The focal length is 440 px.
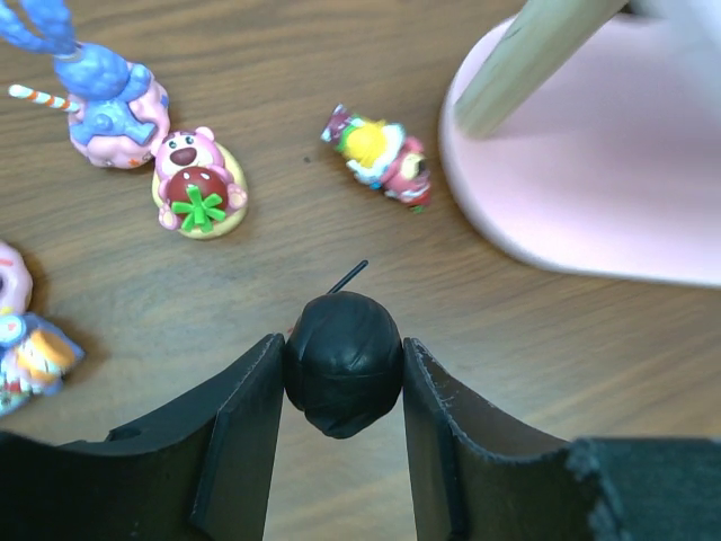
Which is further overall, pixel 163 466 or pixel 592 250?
pixel 592 250

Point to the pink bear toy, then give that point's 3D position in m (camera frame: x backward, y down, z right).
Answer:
[197,186], at (-0.220, -0.044, -0.086)

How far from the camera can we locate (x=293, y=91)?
0.954 feet

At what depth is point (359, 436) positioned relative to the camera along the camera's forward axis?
0.270m

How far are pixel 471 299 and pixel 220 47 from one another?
0.770 feet

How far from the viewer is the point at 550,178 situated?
278mm

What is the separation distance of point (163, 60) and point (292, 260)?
15.5 centimetres

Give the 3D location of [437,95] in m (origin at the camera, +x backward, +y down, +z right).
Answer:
(-0.305, -0.125, 0.049)

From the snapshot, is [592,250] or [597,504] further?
[592,250]

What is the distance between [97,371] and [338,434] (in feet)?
0.629

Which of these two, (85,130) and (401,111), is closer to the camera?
(85,130)

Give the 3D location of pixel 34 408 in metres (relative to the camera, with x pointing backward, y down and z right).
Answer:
(-0.246, 0.076, -0.189)

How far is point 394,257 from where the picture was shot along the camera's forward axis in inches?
11.29

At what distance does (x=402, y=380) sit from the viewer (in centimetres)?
13.6

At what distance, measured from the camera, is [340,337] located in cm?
12.9

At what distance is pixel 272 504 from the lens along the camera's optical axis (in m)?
0.257

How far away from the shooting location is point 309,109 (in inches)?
11.45

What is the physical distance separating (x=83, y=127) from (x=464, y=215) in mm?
235
